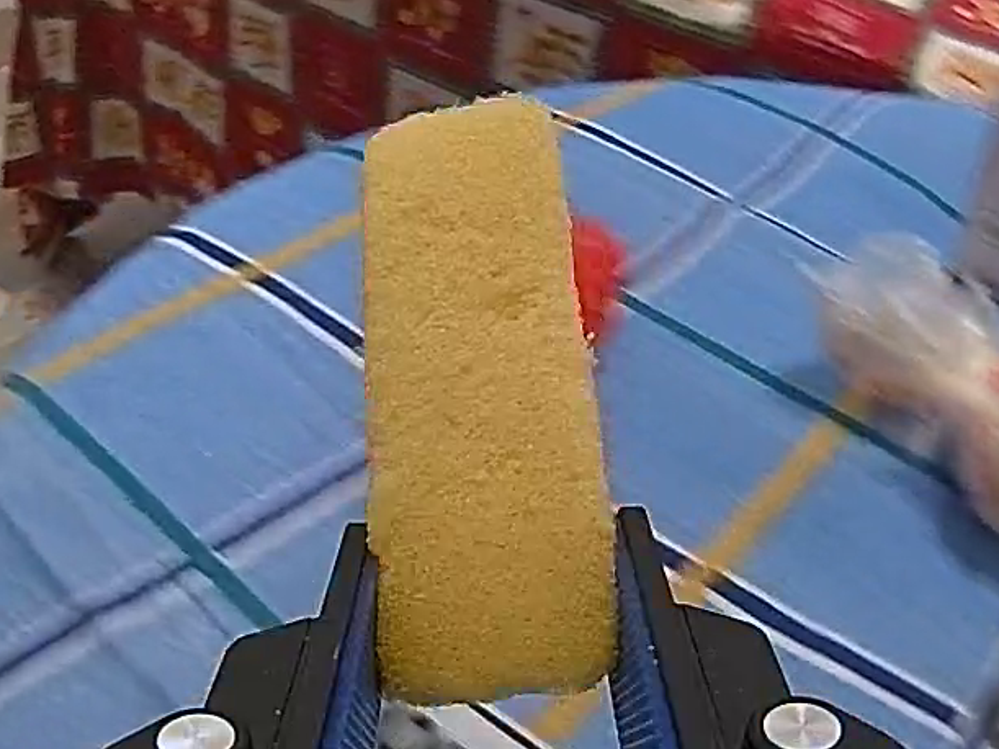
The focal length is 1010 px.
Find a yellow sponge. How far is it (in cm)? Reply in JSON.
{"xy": [491, 524], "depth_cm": 11.2}
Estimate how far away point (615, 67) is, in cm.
67.8
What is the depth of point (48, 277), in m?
1.309
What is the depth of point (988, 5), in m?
0.631
